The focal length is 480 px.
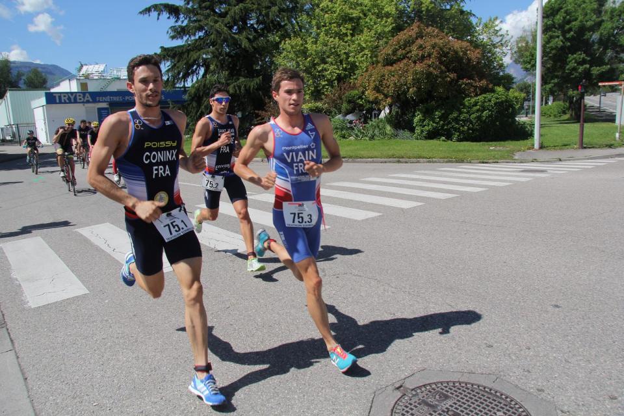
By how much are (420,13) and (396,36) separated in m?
9.20

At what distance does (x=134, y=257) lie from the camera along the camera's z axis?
149 inches

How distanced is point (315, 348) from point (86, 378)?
5.45 feet

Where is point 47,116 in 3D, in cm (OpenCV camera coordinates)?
(-3001, -1042, 5478)

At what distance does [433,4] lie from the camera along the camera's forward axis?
3394cm

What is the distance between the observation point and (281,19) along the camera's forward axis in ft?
129

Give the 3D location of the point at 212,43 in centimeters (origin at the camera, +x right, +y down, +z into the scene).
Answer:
(-801, -1317, 3881)

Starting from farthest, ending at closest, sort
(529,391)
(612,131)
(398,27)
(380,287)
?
(398,27) → (612,131) → (380,287) → (529,391)

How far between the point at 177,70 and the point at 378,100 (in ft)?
65.9

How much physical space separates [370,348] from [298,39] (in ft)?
118

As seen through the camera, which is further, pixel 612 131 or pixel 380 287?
pixel 612 131

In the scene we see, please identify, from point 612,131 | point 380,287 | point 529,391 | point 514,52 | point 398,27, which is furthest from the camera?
point 514,52

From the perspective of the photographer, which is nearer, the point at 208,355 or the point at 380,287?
the point at 208,355

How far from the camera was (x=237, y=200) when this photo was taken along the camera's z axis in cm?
611

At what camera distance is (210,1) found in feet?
128

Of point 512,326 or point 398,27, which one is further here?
point 398,27

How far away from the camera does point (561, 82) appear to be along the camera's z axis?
47.5 m

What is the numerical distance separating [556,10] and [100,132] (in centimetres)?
5276

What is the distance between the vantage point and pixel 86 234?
808 centimetres

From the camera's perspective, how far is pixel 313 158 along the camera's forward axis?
3.71 m

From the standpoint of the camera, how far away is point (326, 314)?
11.5 ft

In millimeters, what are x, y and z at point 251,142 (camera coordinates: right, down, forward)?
(-474, -509, 3768)

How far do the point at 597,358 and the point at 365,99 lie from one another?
3029cm
